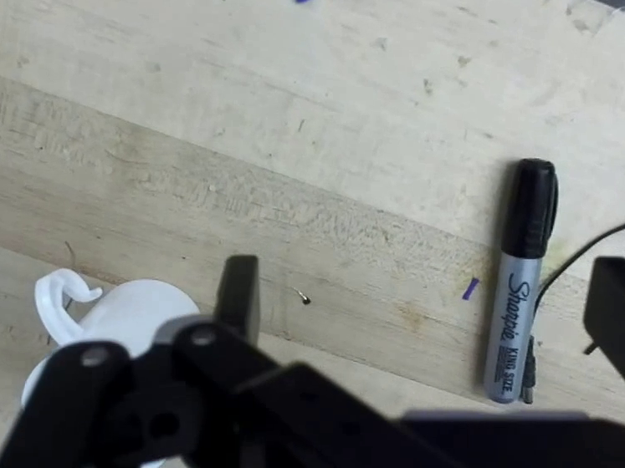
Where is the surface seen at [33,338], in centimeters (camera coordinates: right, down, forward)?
(-16.5, 6.1, 36.3)

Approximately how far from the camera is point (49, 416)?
92 mm

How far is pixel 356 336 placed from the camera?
0.361 metres

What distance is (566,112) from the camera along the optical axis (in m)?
0.320

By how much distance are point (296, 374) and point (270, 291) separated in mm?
257

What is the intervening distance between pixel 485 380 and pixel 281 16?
0.232m

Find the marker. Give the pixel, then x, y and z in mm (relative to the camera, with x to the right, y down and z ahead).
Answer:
[515, 289], at (108, 30, 329)

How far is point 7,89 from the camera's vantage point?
12.48 inches

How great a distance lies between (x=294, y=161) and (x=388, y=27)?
8.4 cm

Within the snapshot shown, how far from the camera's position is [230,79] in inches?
12.41

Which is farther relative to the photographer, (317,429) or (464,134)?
(464,134)

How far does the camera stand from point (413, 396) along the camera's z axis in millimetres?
373

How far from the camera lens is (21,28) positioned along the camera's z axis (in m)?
0.308

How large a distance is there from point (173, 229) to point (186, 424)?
0.234 metres

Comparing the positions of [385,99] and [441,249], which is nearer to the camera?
[385,99]

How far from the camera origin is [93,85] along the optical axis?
31.7 centimetres

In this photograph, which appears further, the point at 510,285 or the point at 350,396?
the point at 510,285

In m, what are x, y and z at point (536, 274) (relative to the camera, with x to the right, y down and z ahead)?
(0.119, 0.021, 0.328)

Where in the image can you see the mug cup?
(135, 315)
